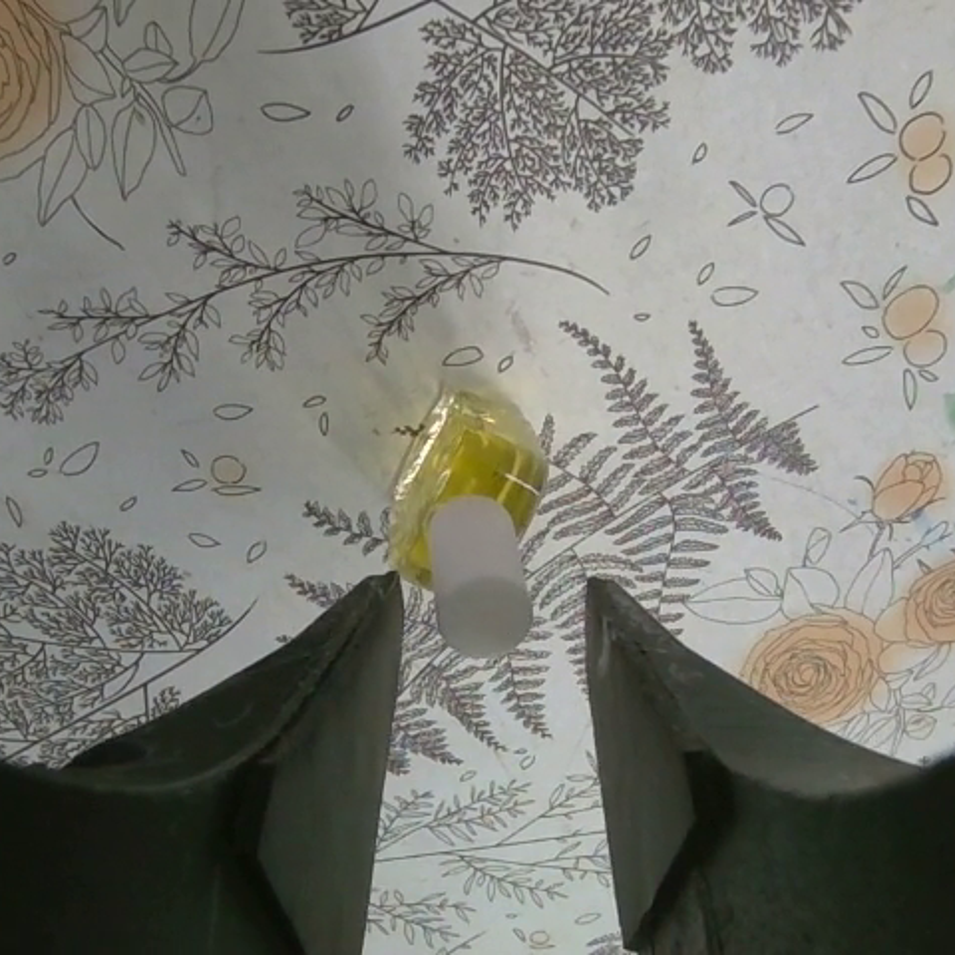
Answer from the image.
(1) width of the white cap at [480, 591] less than 3 cm?
A: Yes
B: No
Solution: A
(2) Toward the bottle at [474, 466], how far does the white cap at [480, 591] need to go in each camera direction: left/right, up/down, forward/back?
A: left by 0 cm, down by 2 cm and forward by 3 cm
B: left by 0 cm, up by 2 cm and forward by 3 cm
Solution: B
